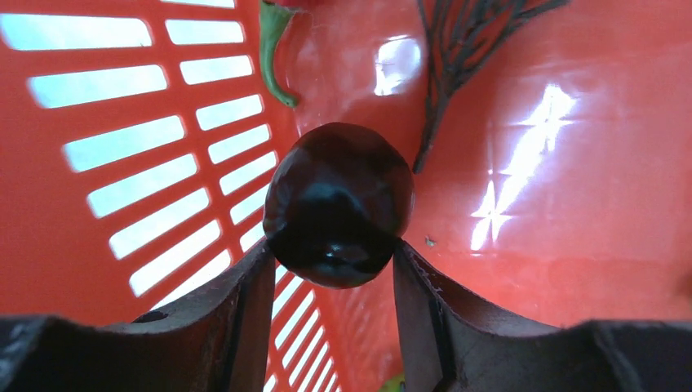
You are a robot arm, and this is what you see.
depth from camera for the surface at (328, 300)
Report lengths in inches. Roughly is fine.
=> 9 in
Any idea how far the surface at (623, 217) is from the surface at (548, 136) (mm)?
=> 50 mm
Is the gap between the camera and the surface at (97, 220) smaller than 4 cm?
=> no
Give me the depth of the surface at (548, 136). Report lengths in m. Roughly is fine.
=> 0.15 m
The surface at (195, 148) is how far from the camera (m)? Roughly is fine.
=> 0.14 m
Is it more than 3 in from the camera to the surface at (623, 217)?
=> yes
